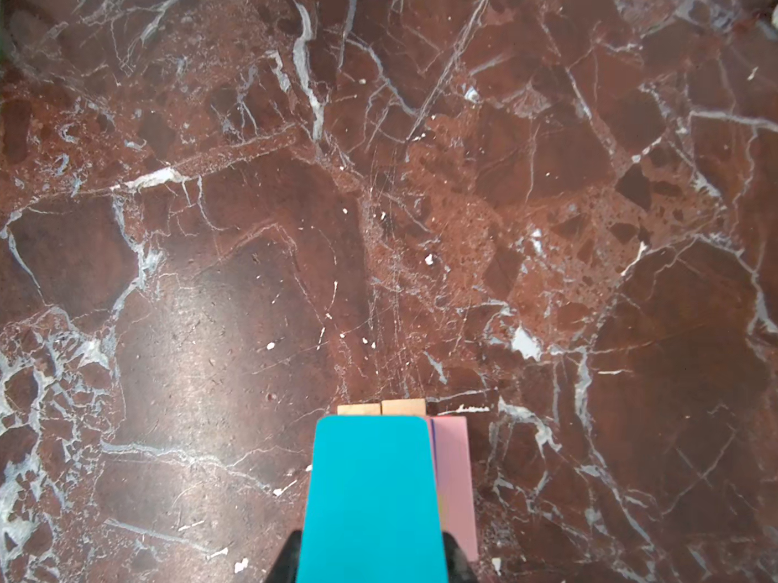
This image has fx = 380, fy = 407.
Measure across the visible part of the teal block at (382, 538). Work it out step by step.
Actual span ≈ 3.1 cm
Opposite edges: (302, 538), (442, 538)
Apparent span = 442 - 302 = 140 px
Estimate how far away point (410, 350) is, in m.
0.233
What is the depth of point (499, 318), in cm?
23.6
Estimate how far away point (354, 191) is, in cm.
25.7
